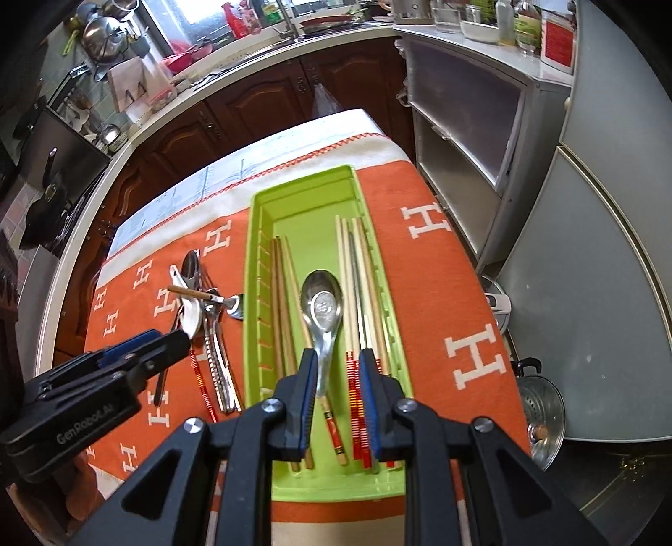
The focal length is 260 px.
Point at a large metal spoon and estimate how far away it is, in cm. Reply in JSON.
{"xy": [320, 290], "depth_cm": 23.2}
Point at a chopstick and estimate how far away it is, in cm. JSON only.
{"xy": [325, 404], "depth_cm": 19.4}
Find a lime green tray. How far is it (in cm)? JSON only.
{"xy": [299, 211], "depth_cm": 29.7}
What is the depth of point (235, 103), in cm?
69.3
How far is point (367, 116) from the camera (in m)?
0.390
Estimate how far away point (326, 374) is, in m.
0.202
